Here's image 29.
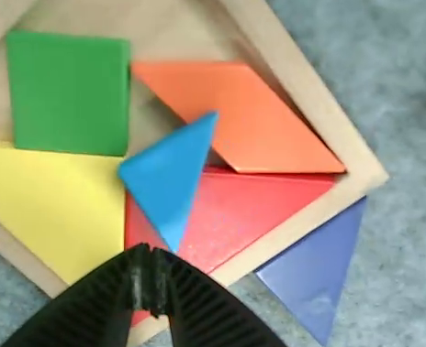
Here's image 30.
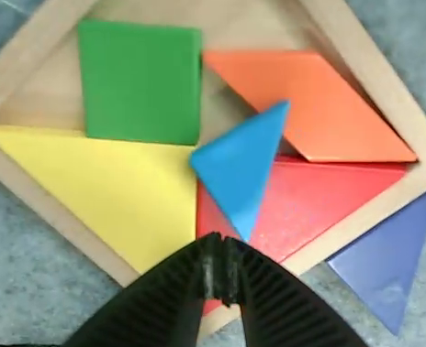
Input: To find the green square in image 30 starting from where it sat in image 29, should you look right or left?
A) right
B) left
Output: A
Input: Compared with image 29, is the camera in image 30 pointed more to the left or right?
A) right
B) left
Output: B
